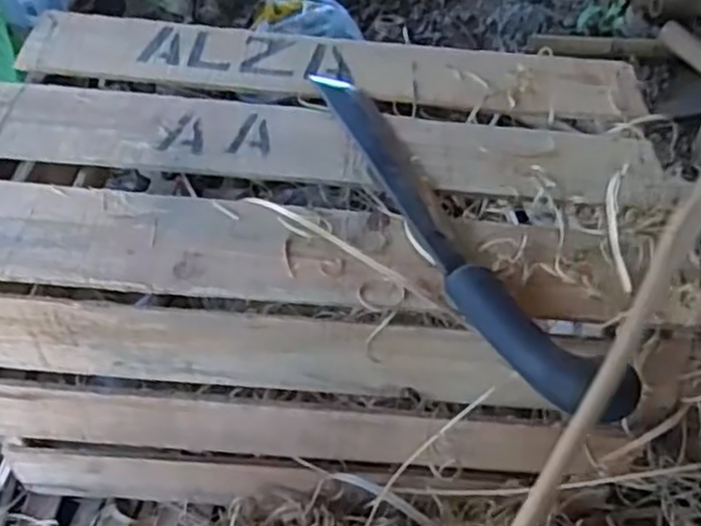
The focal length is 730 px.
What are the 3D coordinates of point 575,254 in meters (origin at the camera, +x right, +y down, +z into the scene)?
(0.167, -0.006, 0.545)

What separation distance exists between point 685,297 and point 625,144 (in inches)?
7.06

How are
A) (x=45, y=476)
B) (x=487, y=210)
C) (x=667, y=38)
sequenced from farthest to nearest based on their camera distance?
(x=667, y=38)
(x=45, y=476)
(x=487, y=210)

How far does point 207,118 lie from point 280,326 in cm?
21.2

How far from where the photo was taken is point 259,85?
0.682 meters

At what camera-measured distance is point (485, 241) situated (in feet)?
1.816

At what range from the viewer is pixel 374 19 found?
1.454 meters

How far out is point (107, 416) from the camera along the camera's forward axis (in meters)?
0.631

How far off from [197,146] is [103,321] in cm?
16.7

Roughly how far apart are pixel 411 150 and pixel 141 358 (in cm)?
28.0

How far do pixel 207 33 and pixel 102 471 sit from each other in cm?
44.8

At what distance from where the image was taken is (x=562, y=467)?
0.213m

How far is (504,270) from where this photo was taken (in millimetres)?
536

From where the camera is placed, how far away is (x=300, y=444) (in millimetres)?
663

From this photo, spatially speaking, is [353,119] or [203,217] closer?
[203,217]

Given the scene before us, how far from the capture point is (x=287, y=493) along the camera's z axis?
2.379ft

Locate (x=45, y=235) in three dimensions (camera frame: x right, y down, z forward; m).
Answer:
(-0.228, -0.020, 0.546)

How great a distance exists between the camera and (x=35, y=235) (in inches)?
21.45

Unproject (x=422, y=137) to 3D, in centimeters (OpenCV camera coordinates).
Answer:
(6.3, -10.9, 63.8)

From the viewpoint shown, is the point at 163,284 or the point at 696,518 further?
the point at 696,518

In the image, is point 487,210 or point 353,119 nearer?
point 487,210

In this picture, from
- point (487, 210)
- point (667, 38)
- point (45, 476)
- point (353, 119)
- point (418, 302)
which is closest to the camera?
point (418, 302)

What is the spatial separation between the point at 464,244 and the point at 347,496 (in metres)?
0.293
